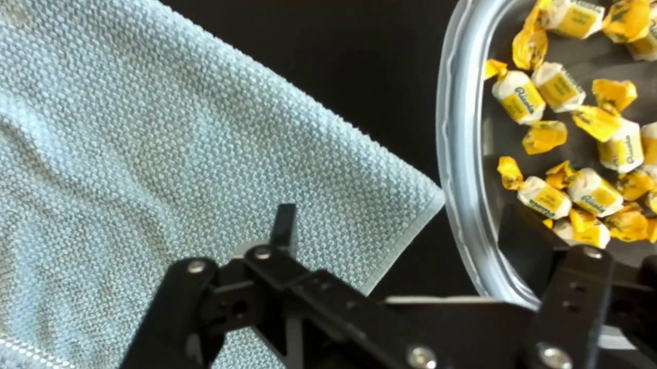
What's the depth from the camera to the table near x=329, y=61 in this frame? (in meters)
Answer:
0.19m.
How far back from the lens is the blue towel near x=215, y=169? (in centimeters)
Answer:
22cm.
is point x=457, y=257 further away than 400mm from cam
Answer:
No.
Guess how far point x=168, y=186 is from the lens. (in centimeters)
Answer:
22cm.
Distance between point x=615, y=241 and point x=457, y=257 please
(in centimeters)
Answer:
8cm.
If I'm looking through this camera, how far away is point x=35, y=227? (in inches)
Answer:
10in.
